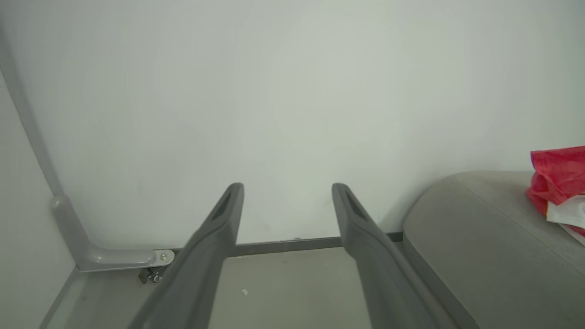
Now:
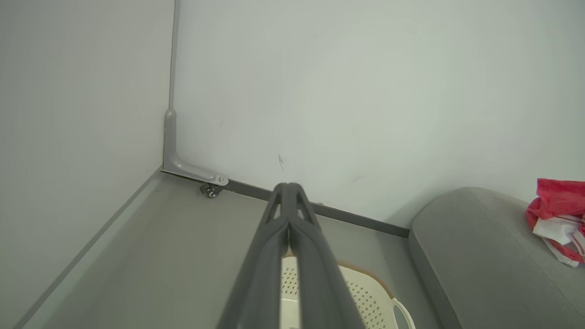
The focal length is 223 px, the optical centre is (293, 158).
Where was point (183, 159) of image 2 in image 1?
[106, 247]
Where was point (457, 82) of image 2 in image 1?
[415, 63]
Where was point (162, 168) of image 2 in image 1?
[79, 269]
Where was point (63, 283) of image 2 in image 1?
out of view
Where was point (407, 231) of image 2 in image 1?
[400, 235]
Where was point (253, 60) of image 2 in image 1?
[146, 101]
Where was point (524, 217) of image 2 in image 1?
[529, 200]
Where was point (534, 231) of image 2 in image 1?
[549, 218]
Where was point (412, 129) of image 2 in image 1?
[377, 129]
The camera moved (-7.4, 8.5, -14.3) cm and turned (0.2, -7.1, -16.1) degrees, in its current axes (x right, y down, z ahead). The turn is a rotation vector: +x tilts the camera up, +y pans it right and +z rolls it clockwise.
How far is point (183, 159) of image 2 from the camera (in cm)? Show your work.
Same point in image 1: (106, 247)
Lens distortion: too large to triangulate
Depth: about 70.8 cm
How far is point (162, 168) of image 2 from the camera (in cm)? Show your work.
Same point in image 1: (79, 269)
Lens distortion: too large to triangulate
Depth: about 66.0 cm
